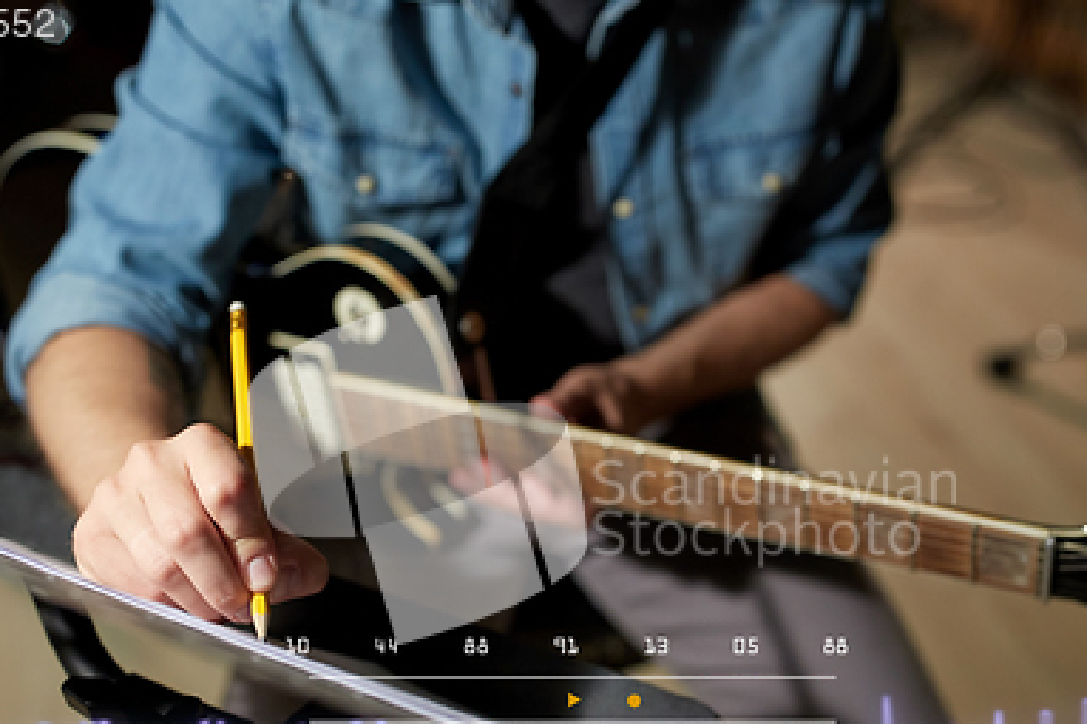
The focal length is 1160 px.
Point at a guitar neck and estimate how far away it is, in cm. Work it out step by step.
Pixel: (705, 489)
Edges: (336, 404), (1045, 569)
Apparent size = sqrt((1045 - 336)^2 + (569 - 404)^2) = 728 px
Real size: about 43.5 cm
Depth = focal length * real size / apparent size = 1160 * 43.5 / 728 = 69.3 cm
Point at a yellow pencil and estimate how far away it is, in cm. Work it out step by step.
Pixel: (245, 430)
Edges: (236, 302), (262, 637)
Apparent size = sqrt((262 - 236)^2 + (637 - 302)^2) = 336 px
Real size: about 17.2 cm
Depth = focal length * real size / apparent size = 1160 * 17.2 / 336 = 59.4 cm
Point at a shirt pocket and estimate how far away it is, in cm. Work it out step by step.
Pixel: (373, 168)
Edges: (288, 151), (458, 183)
Apparent size = sqrt((458 - 288)^2 + (183 - 151)^2) = 173 px
Real size: about 11.3 cm
Depth = focal length * real size / apparent size = 1160 * 11.3 / 173 = 75.8 cm
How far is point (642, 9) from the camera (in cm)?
76.1
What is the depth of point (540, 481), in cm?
70.6
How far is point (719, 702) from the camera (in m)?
0.64
